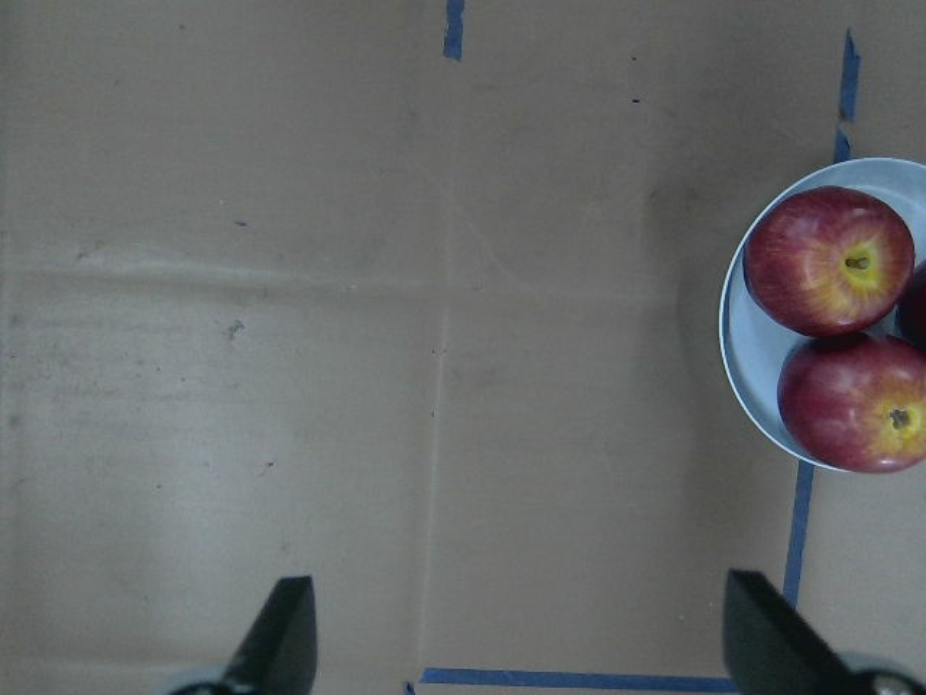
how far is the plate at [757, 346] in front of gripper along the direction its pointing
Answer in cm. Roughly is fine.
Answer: Approx. 25cm
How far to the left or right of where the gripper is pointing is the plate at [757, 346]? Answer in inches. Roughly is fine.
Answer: Right by 6in
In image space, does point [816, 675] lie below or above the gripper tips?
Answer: Below
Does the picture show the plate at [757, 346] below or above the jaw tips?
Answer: Above
